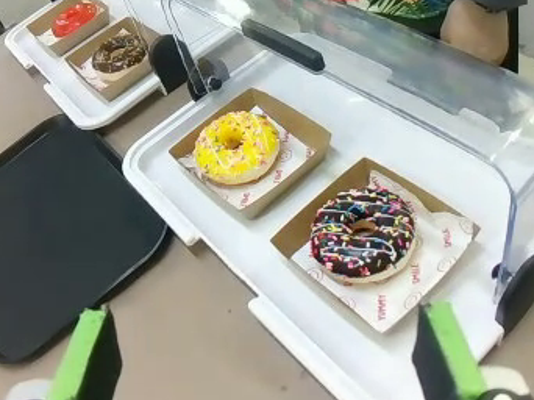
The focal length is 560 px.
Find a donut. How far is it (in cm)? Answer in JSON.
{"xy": [363, 238], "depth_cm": 46.8}
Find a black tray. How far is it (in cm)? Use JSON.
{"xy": [47, 230], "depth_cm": 65.4}
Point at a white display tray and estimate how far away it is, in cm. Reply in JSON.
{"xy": [363, 366], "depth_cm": 42.7}
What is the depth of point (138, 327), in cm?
52.1
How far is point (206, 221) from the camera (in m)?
0.58
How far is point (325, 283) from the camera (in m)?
0.48
